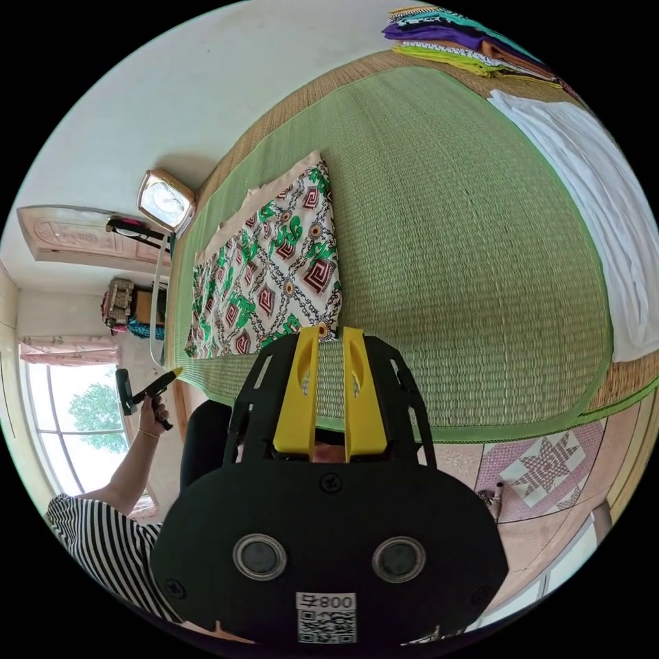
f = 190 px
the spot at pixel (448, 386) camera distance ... 16.9 cm
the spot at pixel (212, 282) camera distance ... 51.0 cm
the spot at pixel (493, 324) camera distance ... 14.9 cm
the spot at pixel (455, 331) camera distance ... 17.1 cm
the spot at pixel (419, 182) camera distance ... 19.1 cm
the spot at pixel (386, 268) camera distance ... 21.6 cm
